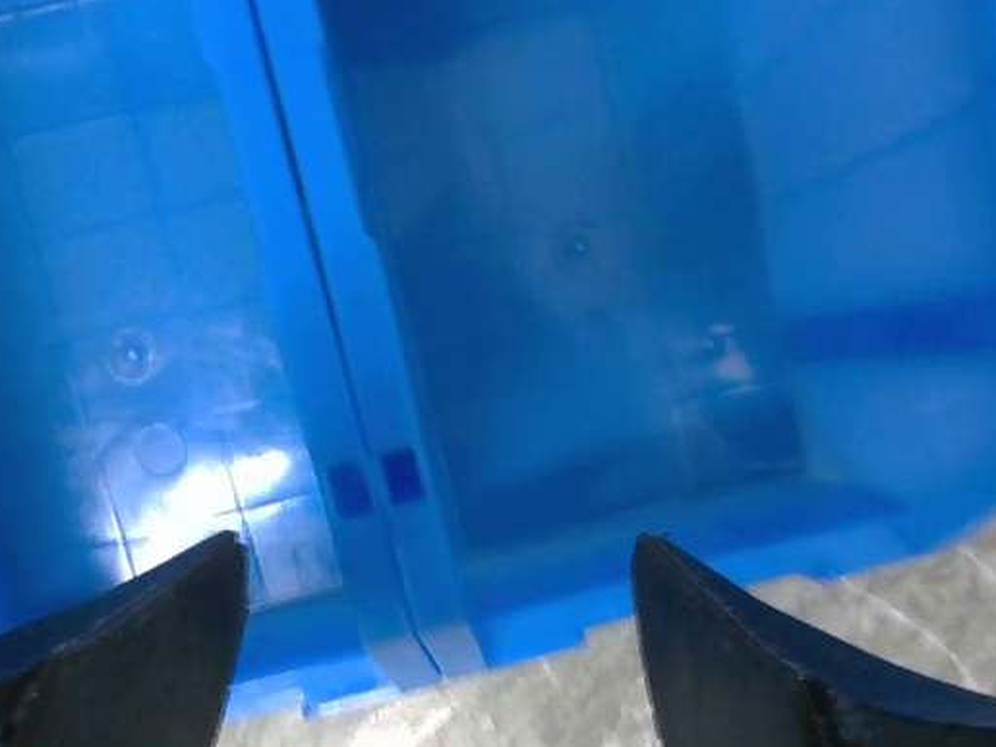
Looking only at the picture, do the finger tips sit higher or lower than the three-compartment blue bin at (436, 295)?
lower
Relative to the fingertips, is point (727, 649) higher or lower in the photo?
lower
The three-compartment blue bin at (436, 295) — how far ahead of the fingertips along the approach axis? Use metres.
0.123 m
